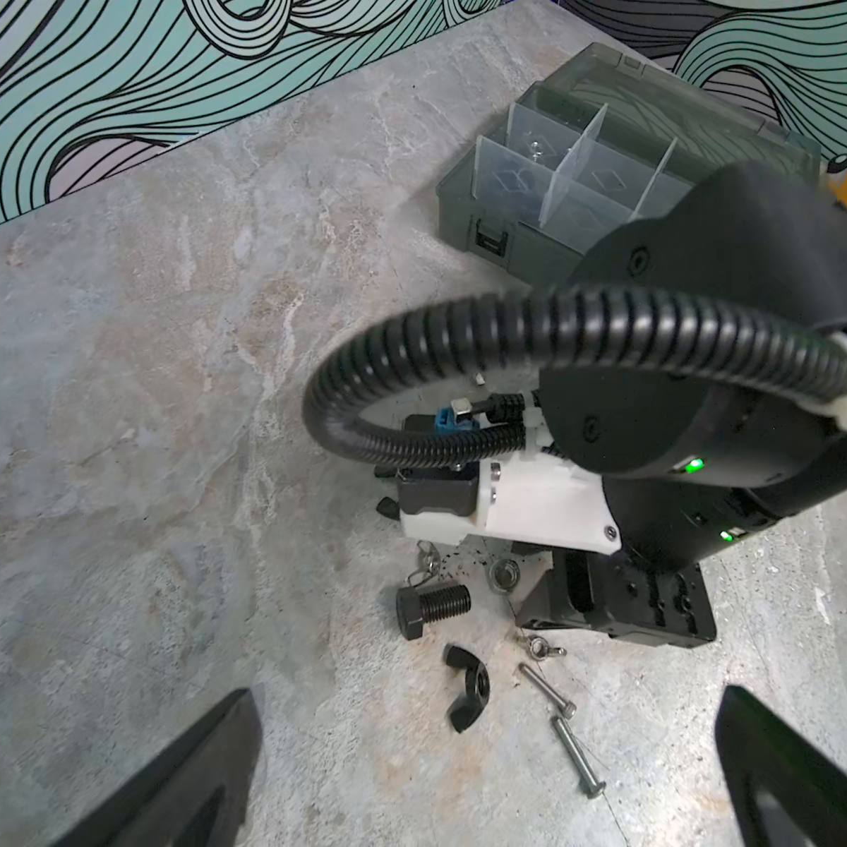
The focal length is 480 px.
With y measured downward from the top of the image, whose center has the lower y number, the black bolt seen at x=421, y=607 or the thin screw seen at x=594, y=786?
The black bolt

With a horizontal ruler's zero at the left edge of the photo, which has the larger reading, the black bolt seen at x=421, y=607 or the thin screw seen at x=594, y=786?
The thin screw

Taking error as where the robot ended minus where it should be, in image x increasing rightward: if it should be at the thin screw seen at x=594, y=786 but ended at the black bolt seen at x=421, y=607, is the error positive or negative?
Negative

